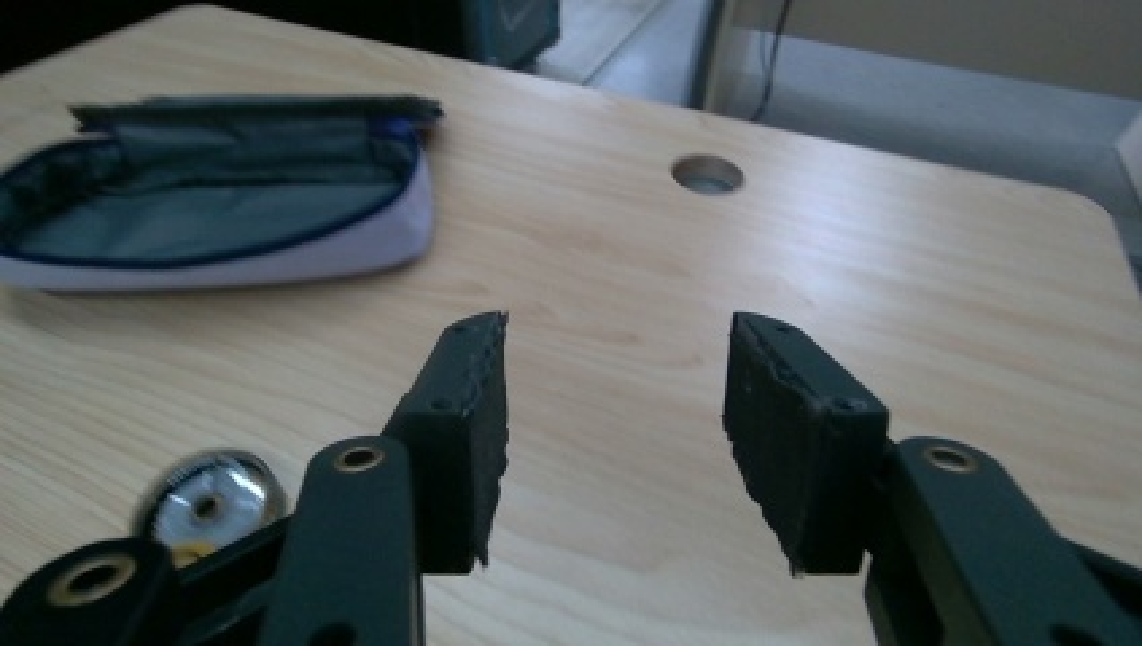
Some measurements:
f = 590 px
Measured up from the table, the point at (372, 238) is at 0.028 metres.
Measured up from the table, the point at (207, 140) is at 0.031 metres.
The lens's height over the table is 0.219 metres.
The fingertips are 0.132 metres off the table.
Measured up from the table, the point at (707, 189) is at 0.000 metres.
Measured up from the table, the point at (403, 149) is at 0.029 metres.
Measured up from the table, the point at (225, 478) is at 0.015 metres.
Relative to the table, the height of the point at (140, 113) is 0.045 metres.
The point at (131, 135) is 0.035 metres above the table.
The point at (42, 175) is 0.031 metres above the table.
